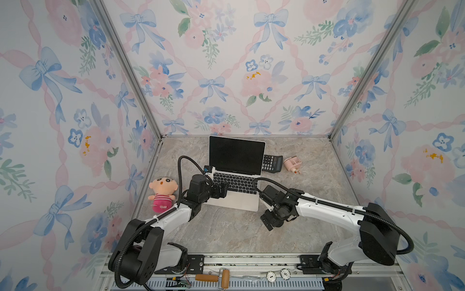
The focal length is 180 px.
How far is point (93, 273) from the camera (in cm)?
69.3
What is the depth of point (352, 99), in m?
1.010
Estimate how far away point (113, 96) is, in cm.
81.1
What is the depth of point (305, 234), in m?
0.834
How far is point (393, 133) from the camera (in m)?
0.782
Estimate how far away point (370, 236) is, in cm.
41.4
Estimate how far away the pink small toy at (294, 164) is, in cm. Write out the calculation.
Opposite edges: (287, 158), (300, 171)
Real size ≈ 11.0 cm
Size in pixels = √((300 − 287)² + (171 − 158)²) = 18 px
Depth = focal length × real size / size in pixels = 180 × 11.0 / 18 = 110.0 cm
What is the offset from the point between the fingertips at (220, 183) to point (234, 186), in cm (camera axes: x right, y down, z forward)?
6.9, 3.1, 8.2
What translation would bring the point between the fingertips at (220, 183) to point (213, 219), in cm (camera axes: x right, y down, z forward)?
-3.2, 17.3, -1.6
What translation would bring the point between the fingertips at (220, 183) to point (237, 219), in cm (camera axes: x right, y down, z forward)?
8.1, 17.3, -1.7
